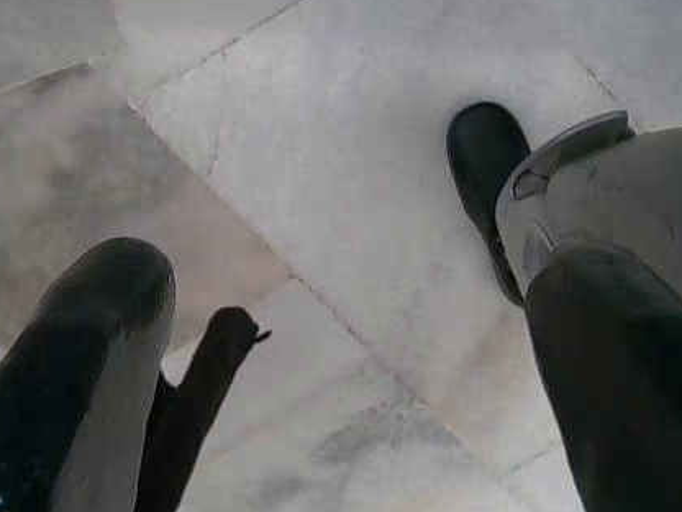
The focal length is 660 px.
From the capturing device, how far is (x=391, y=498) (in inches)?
27.22

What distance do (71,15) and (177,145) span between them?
151 millimetres

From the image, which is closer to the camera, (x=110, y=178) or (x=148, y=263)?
(x=148, y=263)

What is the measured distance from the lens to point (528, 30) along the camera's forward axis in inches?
22.55

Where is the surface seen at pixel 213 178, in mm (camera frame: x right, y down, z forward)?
(-119, -74, 619)

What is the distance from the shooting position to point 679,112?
581 mm

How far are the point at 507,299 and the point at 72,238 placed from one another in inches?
16.78

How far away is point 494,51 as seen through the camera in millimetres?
578

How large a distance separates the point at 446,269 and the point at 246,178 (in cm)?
20.6

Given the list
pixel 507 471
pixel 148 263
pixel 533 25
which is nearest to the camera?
pixel 148 263

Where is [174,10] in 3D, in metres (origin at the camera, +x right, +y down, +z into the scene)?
(-0.148, -0.219, 0.582)

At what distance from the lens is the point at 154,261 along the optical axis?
0.099m

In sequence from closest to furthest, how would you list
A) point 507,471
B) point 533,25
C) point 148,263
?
point 148,263 < point 533,25 < point 507,471

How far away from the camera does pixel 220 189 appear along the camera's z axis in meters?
0.622

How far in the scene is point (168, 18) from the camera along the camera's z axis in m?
0.584

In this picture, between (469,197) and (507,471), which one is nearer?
(469,197)

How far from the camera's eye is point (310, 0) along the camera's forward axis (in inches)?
22.65

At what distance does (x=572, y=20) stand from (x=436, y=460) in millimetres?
431

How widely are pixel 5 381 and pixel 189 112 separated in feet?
1.873

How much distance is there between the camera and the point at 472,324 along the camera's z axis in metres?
0.636

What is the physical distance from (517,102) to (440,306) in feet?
0.645

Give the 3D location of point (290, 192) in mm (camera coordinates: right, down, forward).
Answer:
(-46, -59, 618)

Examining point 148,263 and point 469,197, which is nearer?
point 148,263
